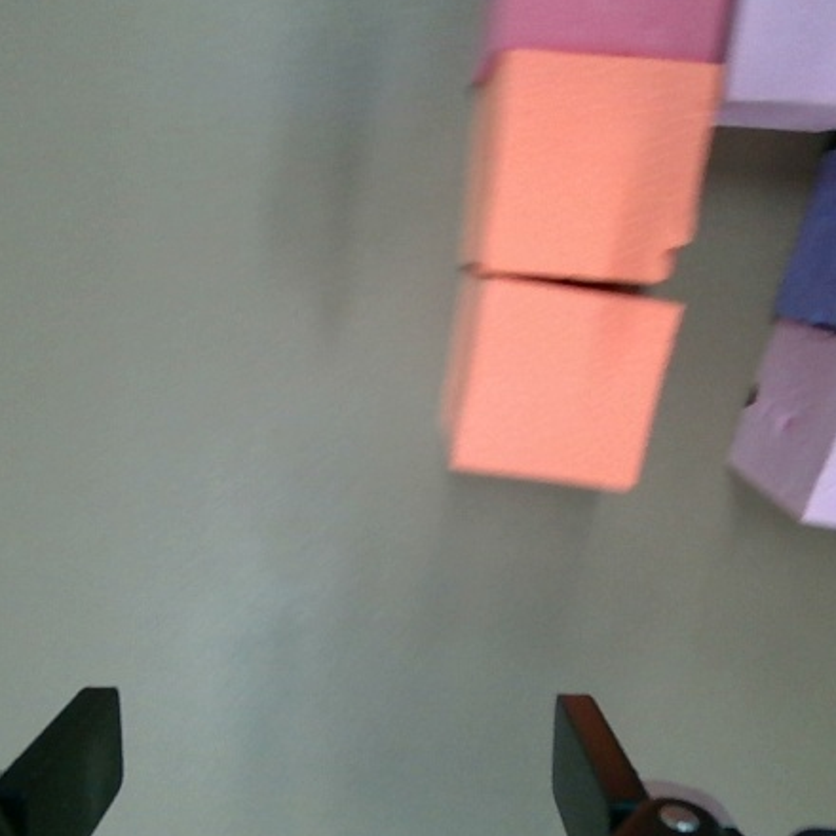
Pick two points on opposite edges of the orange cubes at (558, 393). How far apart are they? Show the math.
Real size ~ 6.0 cm
Opposite edges: (546, 480), (573, 287)
Size in the image = sqrt((573 - 546)**2 + (480 - 287)**2) = 195 px
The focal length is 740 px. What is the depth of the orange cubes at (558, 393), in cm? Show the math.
Depth = focal length * real size / size in the image = 740 * 6.0 / 195 = 22.8 cm
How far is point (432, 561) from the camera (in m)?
0.313
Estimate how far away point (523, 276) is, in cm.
22.6
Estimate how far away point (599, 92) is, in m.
0.200
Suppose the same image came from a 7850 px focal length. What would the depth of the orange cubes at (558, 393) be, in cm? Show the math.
Depth = focal length * real size / size in the image = 7850 * 6.0 / 195 = 241.5 cm
